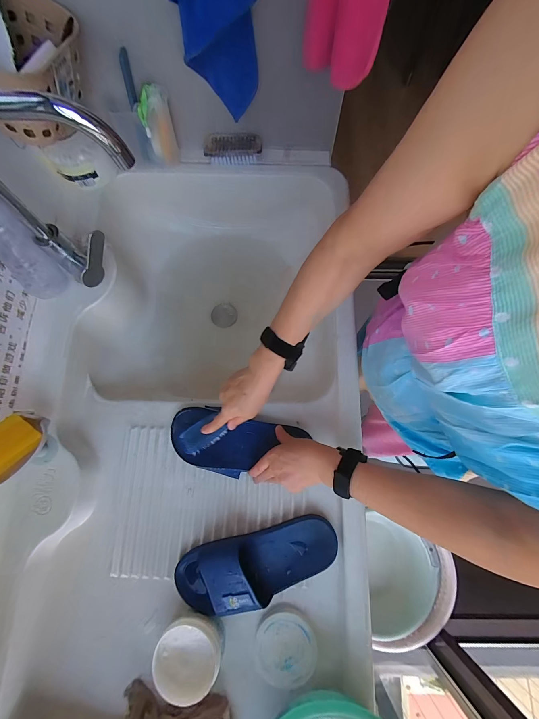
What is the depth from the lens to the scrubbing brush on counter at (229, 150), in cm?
65.1
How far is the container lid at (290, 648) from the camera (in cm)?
44.7
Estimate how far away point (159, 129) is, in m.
0.570
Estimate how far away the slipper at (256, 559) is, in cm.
46.3
